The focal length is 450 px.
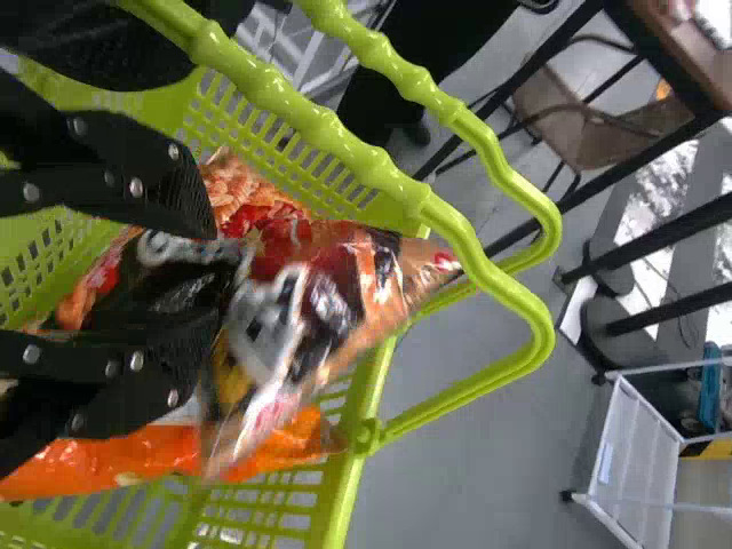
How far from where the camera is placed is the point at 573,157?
5.036 ft

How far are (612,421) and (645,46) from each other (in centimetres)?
131.7

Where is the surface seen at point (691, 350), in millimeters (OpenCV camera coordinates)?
(1571, 388, 2191)

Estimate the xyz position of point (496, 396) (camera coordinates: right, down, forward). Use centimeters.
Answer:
(42.9, 42.6, 153.5)

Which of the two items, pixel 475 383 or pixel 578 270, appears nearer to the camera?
pixel 475 383

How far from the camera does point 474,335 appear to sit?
5.220ft

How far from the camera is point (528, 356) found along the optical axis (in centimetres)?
18.9

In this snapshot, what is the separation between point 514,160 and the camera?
216.7 cm

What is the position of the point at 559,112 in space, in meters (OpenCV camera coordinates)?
(0.622, -0.527, 1.478)

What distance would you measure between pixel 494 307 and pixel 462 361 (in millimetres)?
294

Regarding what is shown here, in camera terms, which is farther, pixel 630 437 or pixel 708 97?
pixel 630 437

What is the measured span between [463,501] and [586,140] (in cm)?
121.3

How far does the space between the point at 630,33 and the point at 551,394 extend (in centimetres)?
122.6

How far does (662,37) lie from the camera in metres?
0.81

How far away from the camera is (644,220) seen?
8.292ft

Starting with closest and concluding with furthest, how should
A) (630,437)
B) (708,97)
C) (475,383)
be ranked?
(475,383)
(708,97)
(630,437)

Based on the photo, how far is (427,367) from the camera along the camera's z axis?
1442mm

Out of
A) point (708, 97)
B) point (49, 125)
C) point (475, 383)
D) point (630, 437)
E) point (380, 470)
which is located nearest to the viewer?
point (49, 125)

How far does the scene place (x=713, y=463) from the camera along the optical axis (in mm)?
1635

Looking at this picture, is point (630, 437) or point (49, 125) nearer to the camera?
point (49, 125)

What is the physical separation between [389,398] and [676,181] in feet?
8.93

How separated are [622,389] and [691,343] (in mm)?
775

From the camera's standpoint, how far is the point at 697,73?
0.82m
